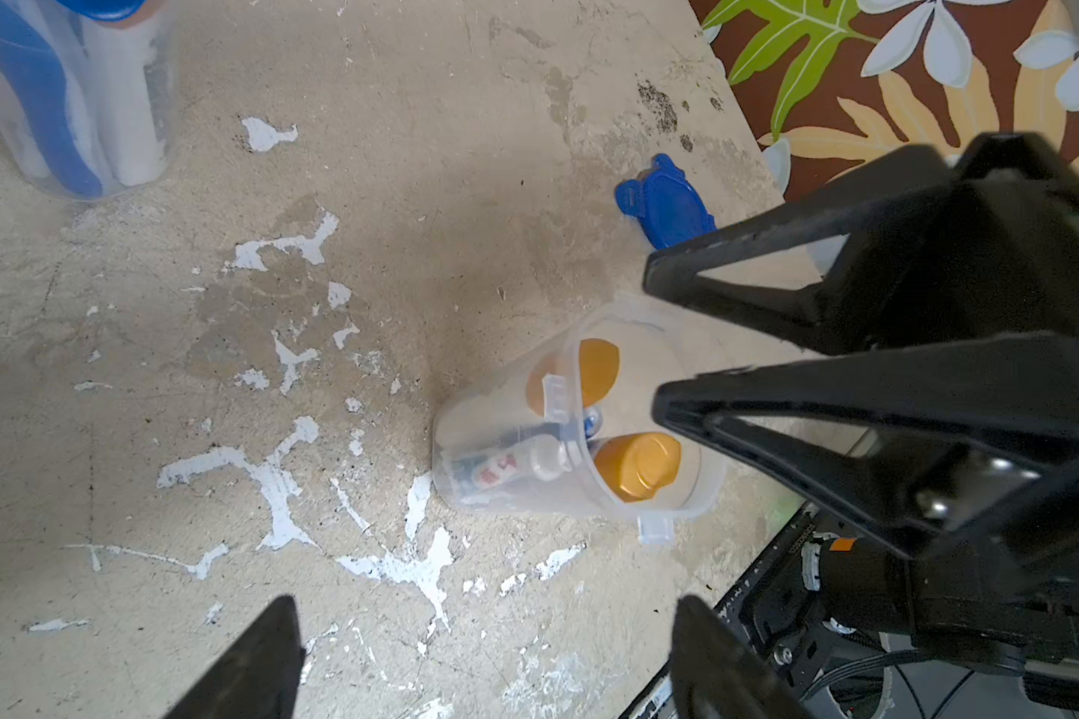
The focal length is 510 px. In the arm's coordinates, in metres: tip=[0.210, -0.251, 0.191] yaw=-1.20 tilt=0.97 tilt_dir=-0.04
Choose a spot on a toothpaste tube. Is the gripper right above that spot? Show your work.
Toothpaste tube: at (500, 469)
Where the gripper would land: (298, 589)
Error right in the image ≈ 0.064 m
Error up in the image ≈ 0.046 m
Image right, in the arm's axes = (cos(yaw), sin(yaw)) = (cos(-1.20), sin(-1.20)) = (0.362, -0.932)
Image up, in the arm's axes = (-sin(yaw), cos(yaw)) = (0.932, 0.362)
Move = error right * image right + error up * image up = 0.064 * (0.362, -0.932) + 0.046 * (0.932, 0.362) = (0.066, -0.043) m
New position = tip + move = (0.210, -0.251) + (0.066, -0.043) = (0.276, -0.294) m
Length of the move = sqrt(0.066^2 + (-0.043)^2) = 0.079 m
Lined up (within 0.02 m)? 0.079 >= 0.02, so no
